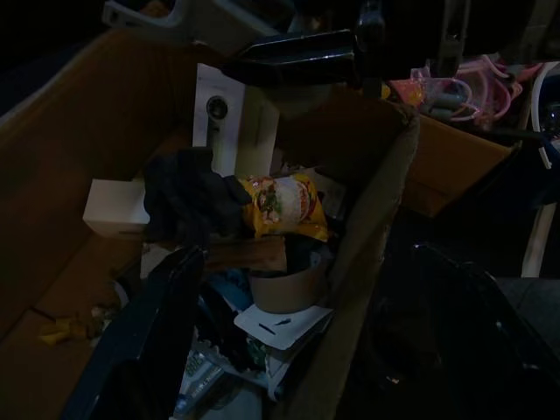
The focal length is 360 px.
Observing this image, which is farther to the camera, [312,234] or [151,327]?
[312,234]

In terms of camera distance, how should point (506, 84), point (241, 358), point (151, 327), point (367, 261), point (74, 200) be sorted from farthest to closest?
point (506, 84), point (74, 200), point (241, 358), point (367, 261), point (151, 327)

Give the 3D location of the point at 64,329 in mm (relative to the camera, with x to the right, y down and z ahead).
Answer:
(-212, 115, 347)

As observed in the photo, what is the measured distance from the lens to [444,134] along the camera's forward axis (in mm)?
707

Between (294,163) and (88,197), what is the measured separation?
0.235 m

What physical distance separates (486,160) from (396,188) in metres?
0.536

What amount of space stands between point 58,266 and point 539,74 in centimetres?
90.6

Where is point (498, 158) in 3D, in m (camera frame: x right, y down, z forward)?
(0.425, -0.103, 0.717)

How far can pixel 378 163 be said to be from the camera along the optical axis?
0.408 m

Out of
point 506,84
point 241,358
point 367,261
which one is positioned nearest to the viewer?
point 367,261

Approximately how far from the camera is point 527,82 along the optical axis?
2.518 ft

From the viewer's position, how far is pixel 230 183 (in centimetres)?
30.9

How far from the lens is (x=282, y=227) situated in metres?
0.350

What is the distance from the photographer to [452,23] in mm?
129

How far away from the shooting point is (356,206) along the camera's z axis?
428mm

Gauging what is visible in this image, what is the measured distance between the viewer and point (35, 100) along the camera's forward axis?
27.5cm

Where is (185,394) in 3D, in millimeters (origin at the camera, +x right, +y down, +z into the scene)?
(-87, 162, 318)

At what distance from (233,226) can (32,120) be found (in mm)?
175

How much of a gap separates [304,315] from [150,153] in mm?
274

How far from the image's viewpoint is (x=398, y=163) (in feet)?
1.096

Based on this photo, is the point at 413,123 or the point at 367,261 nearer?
the point at 367,261

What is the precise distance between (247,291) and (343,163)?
0.629 ft
